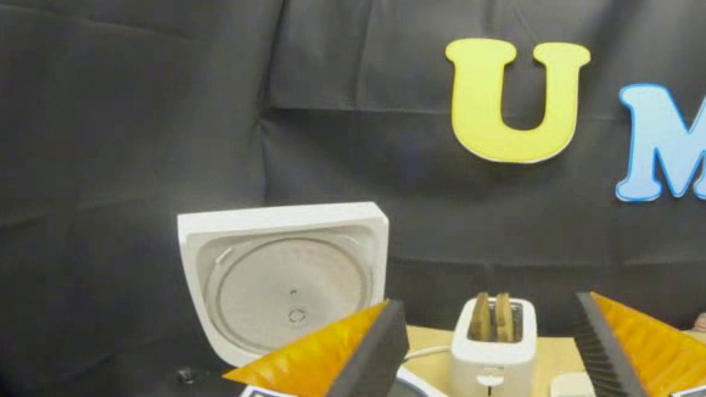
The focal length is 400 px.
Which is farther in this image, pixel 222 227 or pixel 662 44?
pixel 662 44

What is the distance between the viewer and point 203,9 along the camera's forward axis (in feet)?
2.782

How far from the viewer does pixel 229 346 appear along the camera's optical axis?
463 mm

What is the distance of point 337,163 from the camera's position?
106.0cm

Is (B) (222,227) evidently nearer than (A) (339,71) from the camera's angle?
Yes

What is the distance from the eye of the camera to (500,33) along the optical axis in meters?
0.859

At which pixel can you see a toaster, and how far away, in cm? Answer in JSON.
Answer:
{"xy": [493, 356], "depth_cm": 54.8}

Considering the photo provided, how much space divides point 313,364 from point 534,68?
3.156 feet

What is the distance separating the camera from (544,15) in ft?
2.641

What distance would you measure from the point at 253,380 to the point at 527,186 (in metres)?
0.918

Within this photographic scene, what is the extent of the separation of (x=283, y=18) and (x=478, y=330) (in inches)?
42.18

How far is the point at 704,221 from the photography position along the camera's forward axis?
0.686 metres

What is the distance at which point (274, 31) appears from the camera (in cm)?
107.7

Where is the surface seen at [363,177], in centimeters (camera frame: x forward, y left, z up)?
(104.1, -2.7, 6.4)

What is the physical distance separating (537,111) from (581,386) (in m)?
0.746

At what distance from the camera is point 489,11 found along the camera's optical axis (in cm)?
86.2

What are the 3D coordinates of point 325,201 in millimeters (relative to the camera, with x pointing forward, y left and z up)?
(1090, 77, -11)

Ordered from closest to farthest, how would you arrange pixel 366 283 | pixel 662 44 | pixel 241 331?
pixel 241 331 → pixel 366 283 → pixel 662 44
